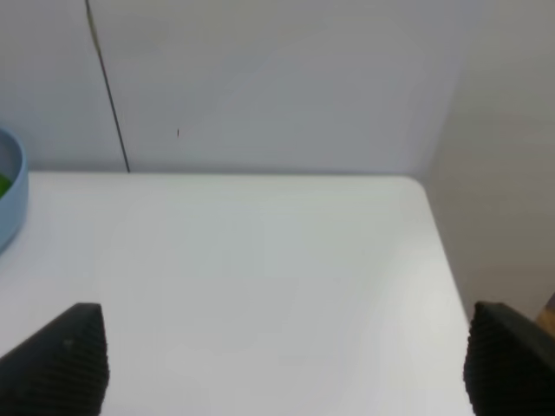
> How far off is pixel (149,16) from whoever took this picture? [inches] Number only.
20.9
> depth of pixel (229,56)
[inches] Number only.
22.2
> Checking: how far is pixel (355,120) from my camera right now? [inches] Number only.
24.6
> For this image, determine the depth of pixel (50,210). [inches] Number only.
24.9
